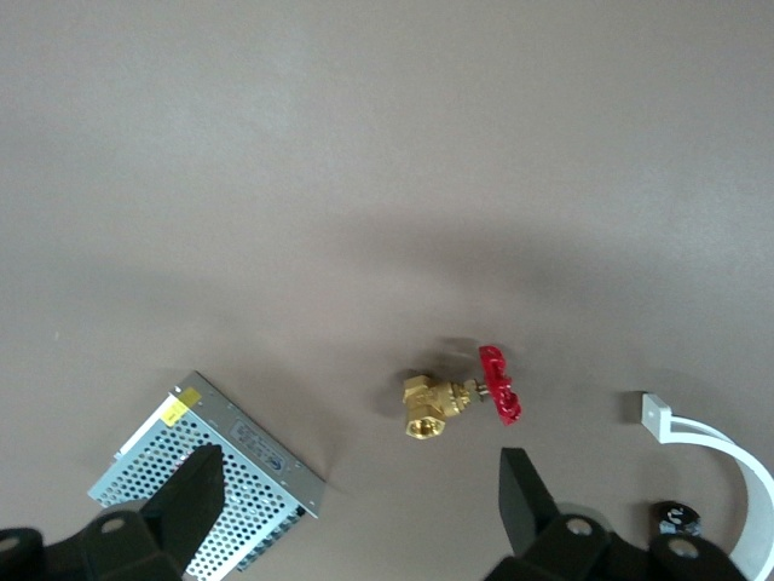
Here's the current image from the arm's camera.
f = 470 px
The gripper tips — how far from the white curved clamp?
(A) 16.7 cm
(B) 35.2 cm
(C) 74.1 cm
B

